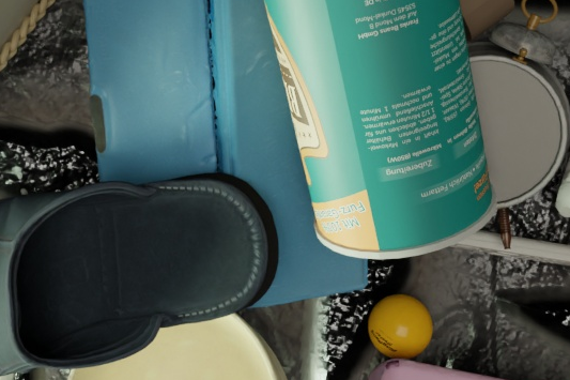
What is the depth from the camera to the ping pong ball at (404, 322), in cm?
61.6
